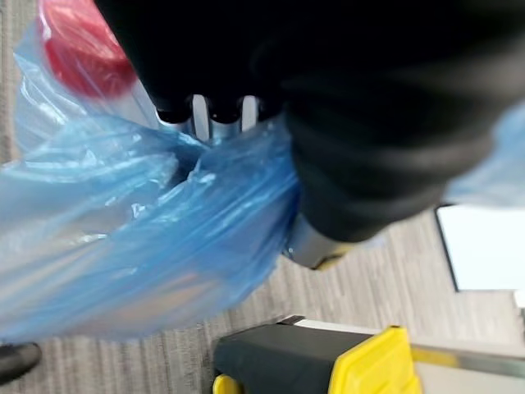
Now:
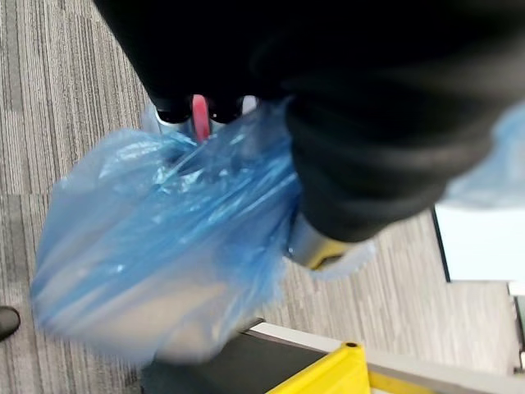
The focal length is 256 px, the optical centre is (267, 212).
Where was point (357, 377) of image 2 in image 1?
[402, 352]
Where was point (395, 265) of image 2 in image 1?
[409, 274]
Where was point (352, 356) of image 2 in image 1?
[397, 335]
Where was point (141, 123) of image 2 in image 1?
hidden
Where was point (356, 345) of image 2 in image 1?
[399, 327]
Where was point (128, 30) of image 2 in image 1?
on the gripper
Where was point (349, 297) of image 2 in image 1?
[370, 302]
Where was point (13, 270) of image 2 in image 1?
hidden
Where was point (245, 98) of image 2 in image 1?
on the gripper
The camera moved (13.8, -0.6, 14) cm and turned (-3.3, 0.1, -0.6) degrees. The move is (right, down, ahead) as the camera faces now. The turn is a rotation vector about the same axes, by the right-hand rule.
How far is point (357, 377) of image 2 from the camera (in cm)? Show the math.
Match in image 1: (402, 352)
Lens distortion: small
Corrected for the turn = (402, 352) rotated by (3.3, -0.1, 0.6) degrees = (396, 335)
Parallax in y = 335 - 377 = -42 px
Pixels from centre = 335 - 212 = 123 px
Depth = (focal length * move down - pixels from centre * move ahead) / parallax = (256 * (-0.6) - 123 * 14) / (-42) = (-153.6 - 1722) / (-42) = -1875.6 / (-42) = 44.7 cm
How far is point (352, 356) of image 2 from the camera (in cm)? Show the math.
Match in image 1: (397, 335)
Lens distortion: small
Corrected for the turn = (397, 335) rotated by (3.3, -0.1, 0.6) degrees = (392, 319)
Parallax in x = 392 - 352 = 40 px
Pixels from centre = 392 - 267 = 125 px
Depth = (focal length * move right - pixels from centre * move ahead) / parallax = (256 * 13.8 - 125 * 14) / 40 = (3532.8 - 1750) / 40 = 1782.8 / 40 = 44.6 cm
